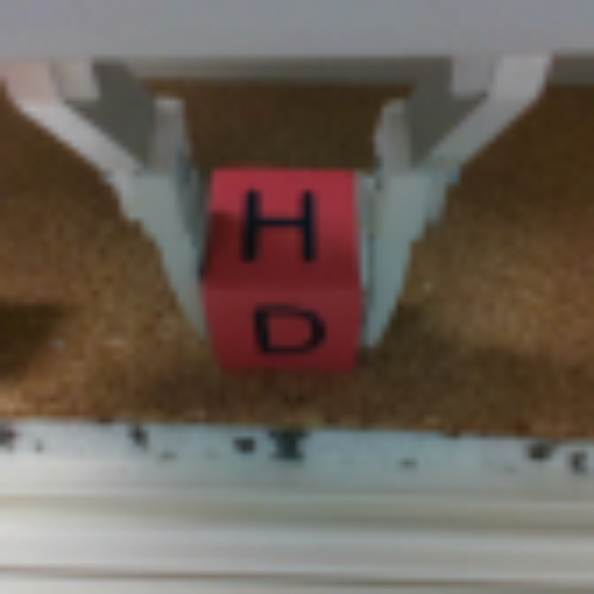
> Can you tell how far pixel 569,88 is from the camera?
approx. 0.409 metres
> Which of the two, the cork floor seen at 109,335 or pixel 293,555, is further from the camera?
the cork floor seen at 109,335
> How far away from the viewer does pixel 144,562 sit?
approx. 0.144 metres
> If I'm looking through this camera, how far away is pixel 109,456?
approx. 0.169 metres
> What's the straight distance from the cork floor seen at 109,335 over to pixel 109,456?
approx. 0.034 metres
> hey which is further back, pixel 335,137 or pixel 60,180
pixel 335,137
